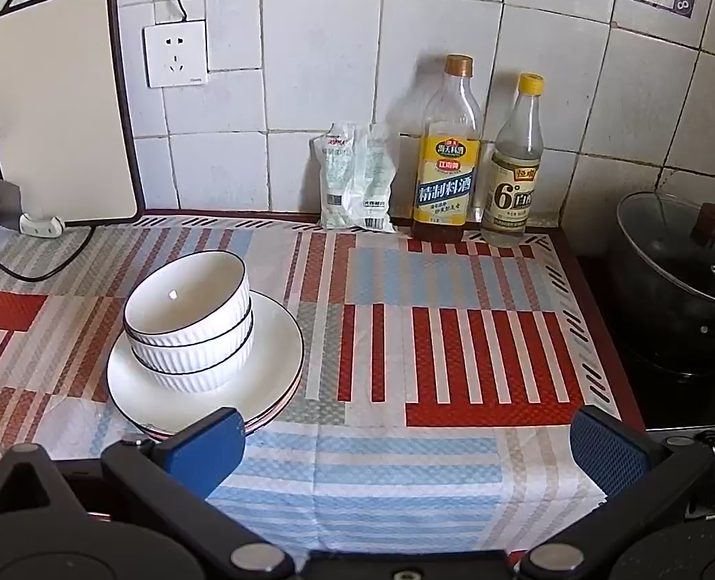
Q1. Need depth of the spot at pixel (89, 387) from the camera. (Unit: centimeters)
A1. The z-distance from the camera to the spot at pixel (89, 387) is 49.6 cm.

Q2. Need depth of the spot at pixel (269, 144) from the camera. (Unit: centimeters)
A2. The z-distance from the camera to the spot at pixel (269, 144) is 69.0 cm.

Q3. Need depth of the spot at pixel (313, 280) from the camera. (Unit: centimeters)
A3. The z-distance from the camera to the spot at pixel (313, 280) is 63.4 cm.

Q4. Need depth of the spot at pixel (553, 515) from the camera. (Unit: centimeters)
A4. The z-distance from the camera to the spot at pixel (553, 515) is 45.5 cm.

